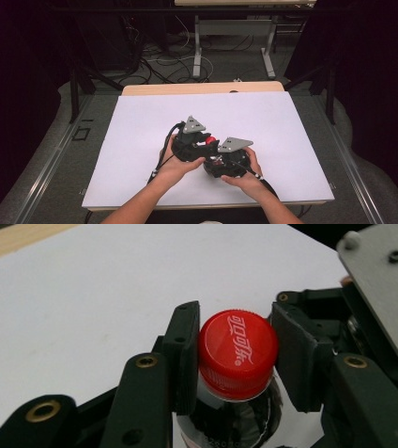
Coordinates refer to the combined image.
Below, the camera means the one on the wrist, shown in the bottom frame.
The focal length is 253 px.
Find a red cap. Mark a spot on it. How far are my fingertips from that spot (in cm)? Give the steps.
Where the fingertips would meet: pixel (239, 338), depth ~ 11.4 cm
Red cap: pixel (238, 345), depth ~ 9.5 cm
Forward = object depth - fingertip depth = 9.5 - 11.4 = -1.9 cm
Right of the fingertips ~ -0.2 cm
Down from the fingertips ~ 0.1 cm
Distance = sqrt(forward**2 + right**2 + down**2) = sqrt((-1.9)**2 + (-0.2)**2 + 0.1**2) = 1.9 cm
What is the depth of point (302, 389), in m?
0.084
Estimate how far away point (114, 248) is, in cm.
38.3
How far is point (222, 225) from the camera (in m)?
0.451
